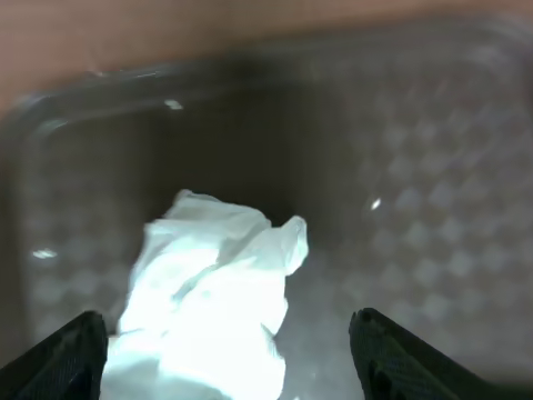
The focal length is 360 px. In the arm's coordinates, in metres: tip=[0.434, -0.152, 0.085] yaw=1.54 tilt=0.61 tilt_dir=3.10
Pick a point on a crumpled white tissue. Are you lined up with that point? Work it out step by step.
Crumpled white tissue: pixel (217, 277)
Where the gripper would land if it went straight down: (225, 301)
Gap right in the picture ≈ -0.003 m
Gap up in the picture ≈ 0.010 m
Picture right, in the arm's axes = (cos(yaw), sin(yaw)) = (cos(1.54), sin(1.54)) = (0.031, 1.000)
Picture up, in the arm's axes = (-sin(yaw), cos(yaw)) = (-1.000, 0.031)
Move = gap right · picture right + gap up · picture up = -0.003 · (0.031, 1.000) + 0.010 · (-1.000, 0.031) = (-0.010, -0.003) m
Target = tip + move = (0.434, -0.152) + (-0.010, -0.003) = (0.424, -0.155) m
Length of the move = √((-0.010)² + (-0.003)²) = 0.010 m
Lined up (within 0.02 m)? 0.010 < 0.02, so yes
